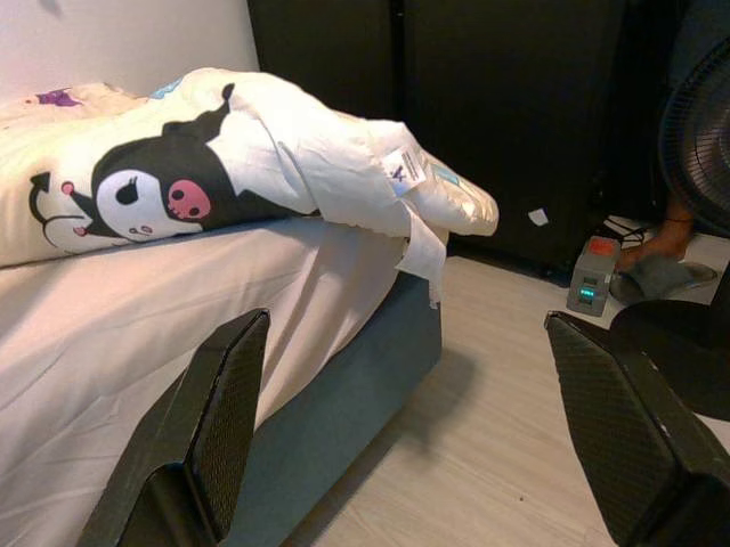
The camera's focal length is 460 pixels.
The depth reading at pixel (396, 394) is 719mm.
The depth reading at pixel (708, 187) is 718mm.
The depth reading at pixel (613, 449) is 81mm.
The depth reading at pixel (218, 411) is 75mm.
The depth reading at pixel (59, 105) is 905mm.
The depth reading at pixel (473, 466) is 761mm.
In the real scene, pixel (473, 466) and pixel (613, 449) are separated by 755mm, point to point.
